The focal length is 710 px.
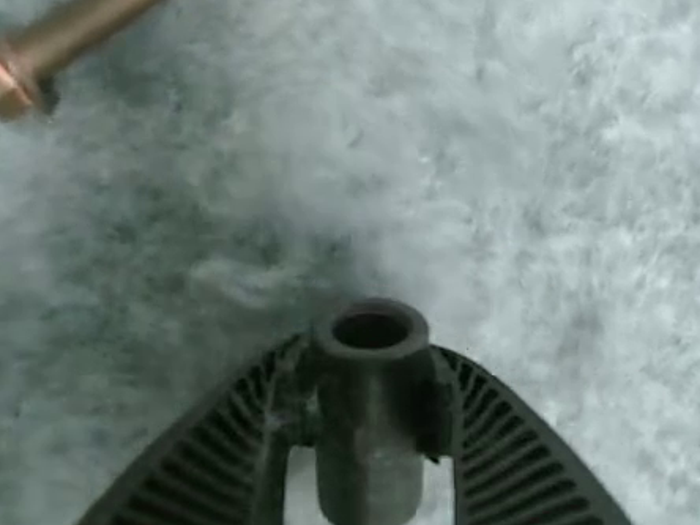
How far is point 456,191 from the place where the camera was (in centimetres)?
14.8

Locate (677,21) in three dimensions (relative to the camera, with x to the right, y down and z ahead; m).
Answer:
(0.078, -0.057, 0.161)

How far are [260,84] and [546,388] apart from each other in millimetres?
86

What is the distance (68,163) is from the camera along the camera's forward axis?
14.6 cm

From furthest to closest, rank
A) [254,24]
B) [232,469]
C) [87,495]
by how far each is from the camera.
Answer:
[254,24], [87,495], [232,469]

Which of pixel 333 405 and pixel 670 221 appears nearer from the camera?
pixel 333 405

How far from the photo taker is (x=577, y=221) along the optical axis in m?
0.15

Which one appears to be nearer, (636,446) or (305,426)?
(305,426)

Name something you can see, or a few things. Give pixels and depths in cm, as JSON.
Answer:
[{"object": "black sleeve", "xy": [368, 421], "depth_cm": 10.3}]

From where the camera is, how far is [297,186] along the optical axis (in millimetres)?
146

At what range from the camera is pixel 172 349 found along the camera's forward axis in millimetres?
139

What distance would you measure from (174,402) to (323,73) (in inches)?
2.90

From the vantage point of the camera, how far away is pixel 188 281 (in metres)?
0.14

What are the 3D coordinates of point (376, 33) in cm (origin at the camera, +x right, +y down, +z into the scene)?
(0.6, -5.1, 15.6)

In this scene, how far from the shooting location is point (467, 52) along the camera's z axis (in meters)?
0.16

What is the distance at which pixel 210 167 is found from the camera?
0.15m

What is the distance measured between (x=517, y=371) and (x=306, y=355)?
5.0 cm
